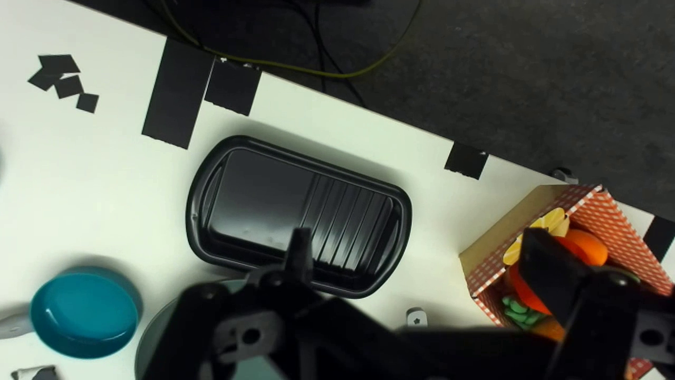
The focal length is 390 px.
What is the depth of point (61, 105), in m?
0.414
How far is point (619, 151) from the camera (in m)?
1.274
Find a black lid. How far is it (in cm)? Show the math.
Position in the image: (266, 190)
Edge pixels: (191, 186), (400, 256)
Size in pixels = √((400 − 191)² + (256 − 186)²) = 220 px
Real size ≈ 25.7 cm
Depth = focal length × real size / size in pixels = 390 × 25.7 / 220 = 45.6 cm
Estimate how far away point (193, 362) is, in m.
0.084
